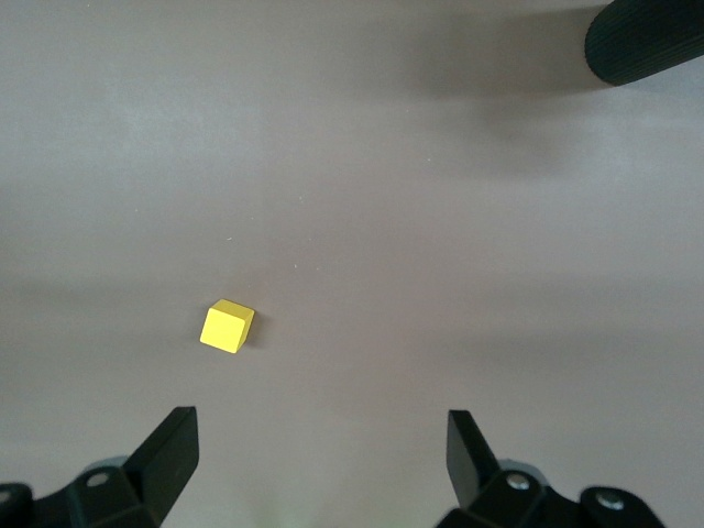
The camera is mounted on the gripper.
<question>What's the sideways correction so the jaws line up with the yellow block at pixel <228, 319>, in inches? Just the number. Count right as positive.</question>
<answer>-5.8</answer>
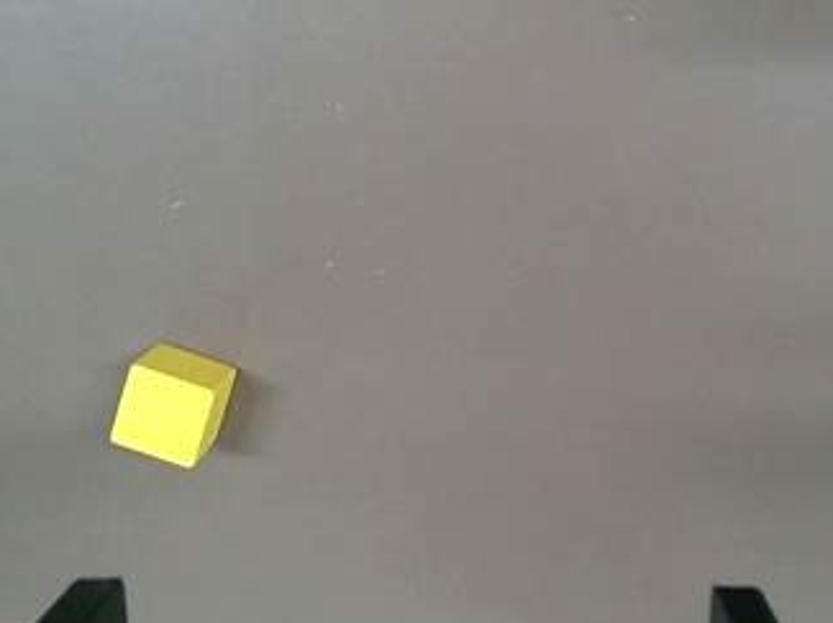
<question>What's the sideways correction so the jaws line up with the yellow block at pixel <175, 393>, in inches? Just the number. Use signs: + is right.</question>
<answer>-6.4</answer>
